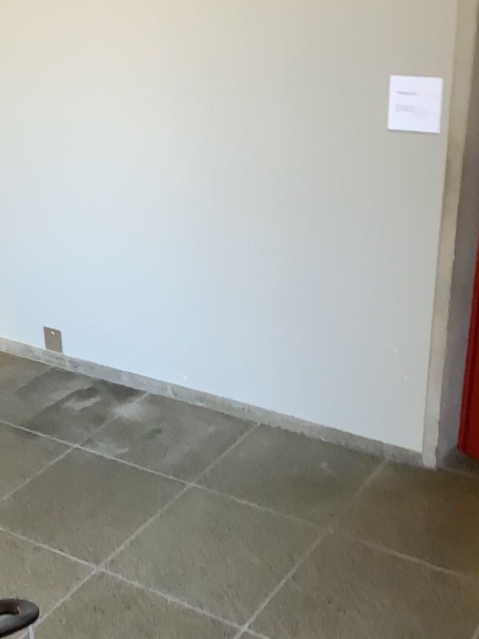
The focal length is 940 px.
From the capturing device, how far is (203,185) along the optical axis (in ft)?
14.4

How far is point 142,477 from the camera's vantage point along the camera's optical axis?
428 cm

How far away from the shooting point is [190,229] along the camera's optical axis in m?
4.52

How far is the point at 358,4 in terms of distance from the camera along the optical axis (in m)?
3.68

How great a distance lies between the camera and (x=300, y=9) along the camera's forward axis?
3807mm

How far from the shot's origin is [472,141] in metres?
3.76

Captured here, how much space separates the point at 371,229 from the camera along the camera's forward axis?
402 cm

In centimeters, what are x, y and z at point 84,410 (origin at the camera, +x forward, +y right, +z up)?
(484, -81, -48)

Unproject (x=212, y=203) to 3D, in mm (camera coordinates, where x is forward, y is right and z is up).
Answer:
(4399, -126, 536)

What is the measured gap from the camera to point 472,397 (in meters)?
4.20

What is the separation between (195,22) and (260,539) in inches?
86.7

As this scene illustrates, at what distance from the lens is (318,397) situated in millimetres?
4493

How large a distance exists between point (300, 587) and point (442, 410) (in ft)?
3.62

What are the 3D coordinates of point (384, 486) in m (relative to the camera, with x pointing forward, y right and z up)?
(4.16, 0.65, -0.74)

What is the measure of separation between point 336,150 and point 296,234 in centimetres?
44
